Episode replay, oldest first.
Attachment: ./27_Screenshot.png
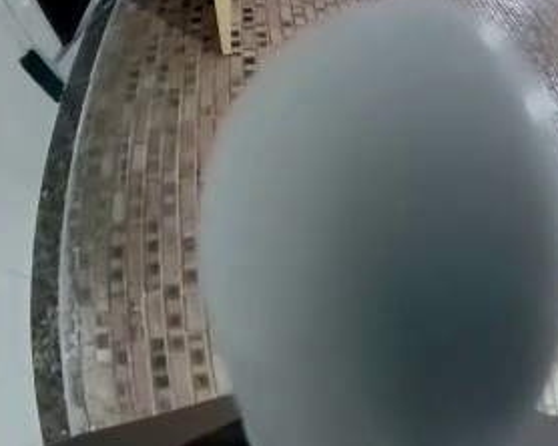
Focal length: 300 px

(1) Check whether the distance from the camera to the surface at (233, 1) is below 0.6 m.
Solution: No.
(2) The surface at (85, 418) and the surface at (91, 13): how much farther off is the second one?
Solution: Approximately 0.472 m.
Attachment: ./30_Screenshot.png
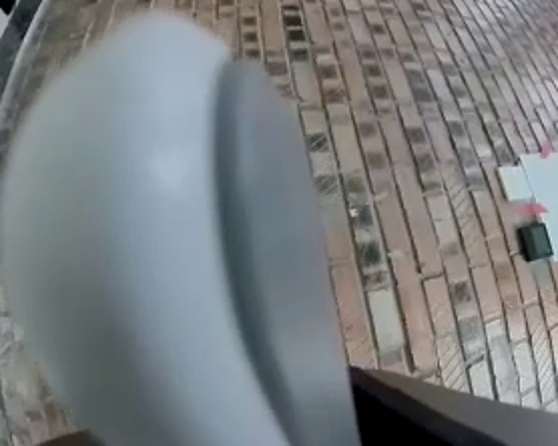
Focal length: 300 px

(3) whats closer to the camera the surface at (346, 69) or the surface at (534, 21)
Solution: The surface at (346, 69).
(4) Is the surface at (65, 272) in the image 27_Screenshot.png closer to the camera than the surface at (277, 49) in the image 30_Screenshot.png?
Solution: No.
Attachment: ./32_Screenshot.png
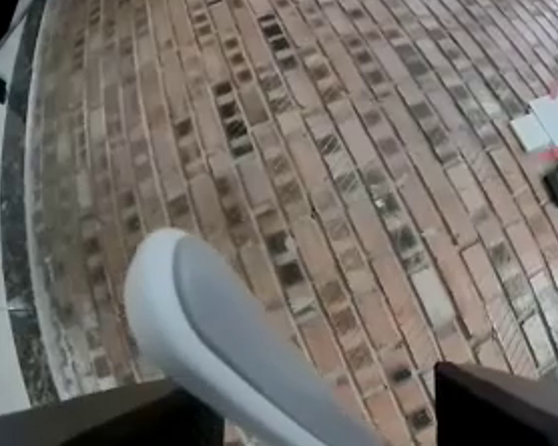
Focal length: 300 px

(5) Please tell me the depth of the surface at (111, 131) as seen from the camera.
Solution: Approximately 0.756 m.
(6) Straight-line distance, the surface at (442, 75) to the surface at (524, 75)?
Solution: Approximately 0.253 m.
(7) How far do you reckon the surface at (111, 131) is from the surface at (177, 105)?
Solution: Approximately 0.195 m.
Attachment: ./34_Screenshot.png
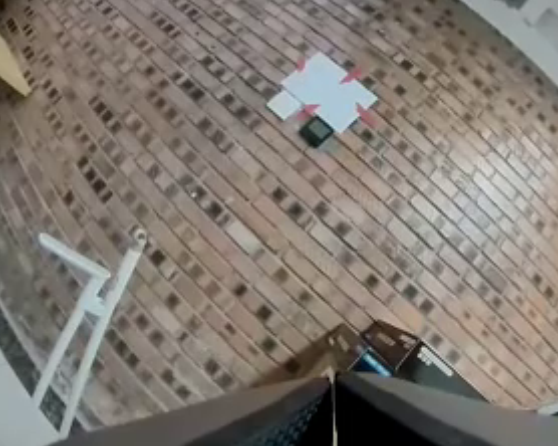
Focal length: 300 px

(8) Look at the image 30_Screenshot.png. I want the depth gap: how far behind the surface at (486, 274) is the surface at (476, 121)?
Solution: Approximately 0.111 m.
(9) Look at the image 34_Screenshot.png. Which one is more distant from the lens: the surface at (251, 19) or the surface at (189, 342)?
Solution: The surface at (251, 19).
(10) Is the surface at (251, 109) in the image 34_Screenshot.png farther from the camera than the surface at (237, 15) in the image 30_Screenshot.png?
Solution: Yes.
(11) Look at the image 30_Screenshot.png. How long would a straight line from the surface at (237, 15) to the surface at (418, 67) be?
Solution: Approximately 0.509 m.
